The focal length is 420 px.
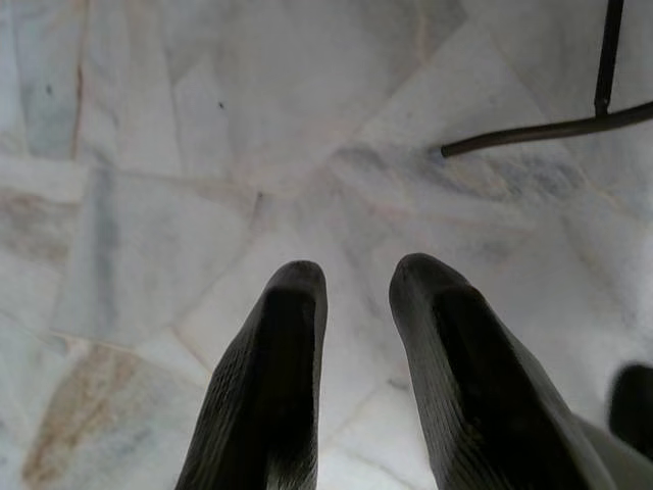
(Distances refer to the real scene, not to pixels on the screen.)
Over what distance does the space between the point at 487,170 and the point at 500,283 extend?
18.2 centimetres

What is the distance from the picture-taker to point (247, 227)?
28.87 inches

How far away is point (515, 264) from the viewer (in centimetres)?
64.2

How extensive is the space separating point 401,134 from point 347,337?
0.353 metres

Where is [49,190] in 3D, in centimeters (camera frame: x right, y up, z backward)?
(-57.3, 11.0, -84.1)

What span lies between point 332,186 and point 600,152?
42.8cm

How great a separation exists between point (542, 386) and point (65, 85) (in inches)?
41.33

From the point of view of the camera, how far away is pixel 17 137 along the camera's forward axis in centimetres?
86.8

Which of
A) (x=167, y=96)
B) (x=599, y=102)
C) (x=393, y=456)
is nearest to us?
(x=599, y=102)

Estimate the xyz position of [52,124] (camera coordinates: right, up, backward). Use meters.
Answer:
(-0.576, 0.249, -0.855)

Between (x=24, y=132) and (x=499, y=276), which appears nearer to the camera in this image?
(x=499, y=276)

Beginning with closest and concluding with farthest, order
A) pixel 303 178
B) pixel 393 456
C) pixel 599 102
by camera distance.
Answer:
pixel 599 102 → pixel 393 456 → pixel 303 178

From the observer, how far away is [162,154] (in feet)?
2.640

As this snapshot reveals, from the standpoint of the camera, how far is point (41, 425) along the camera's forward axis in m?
0.758

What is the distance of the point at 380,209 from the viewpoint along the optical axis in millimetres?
692

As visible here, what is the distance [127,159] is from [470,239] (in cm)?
66.4

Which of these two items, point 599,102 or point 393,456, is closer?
point 599,102

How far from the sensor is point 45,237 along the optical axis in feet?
2.718

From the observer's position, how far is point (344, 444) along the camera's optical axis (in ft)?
2.113

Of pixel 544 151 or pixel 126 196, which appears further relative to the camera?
pixel 126 196

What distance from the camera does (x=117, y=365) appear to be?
744 mm

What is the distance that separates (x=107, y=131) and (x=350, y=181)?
1.683 ft

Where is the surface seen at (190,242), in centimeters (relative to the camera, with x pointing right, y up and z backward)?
(-25.5, 0.3, -75.5)
